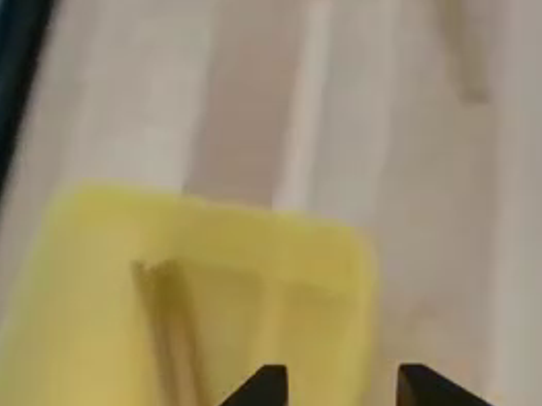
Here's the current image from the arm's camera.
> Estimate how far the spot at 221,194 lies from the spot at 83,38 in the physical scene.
13.1 cm
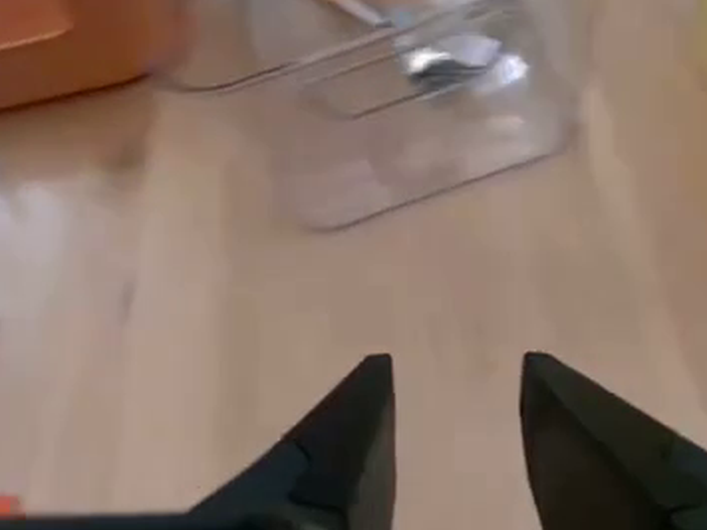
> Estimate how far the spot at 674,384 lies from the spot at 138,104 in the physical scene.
32.1 cm
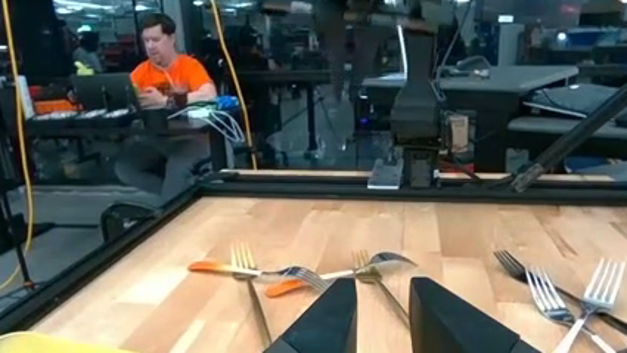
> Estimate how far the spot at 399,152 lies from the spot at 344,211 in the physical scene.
20.3 cm
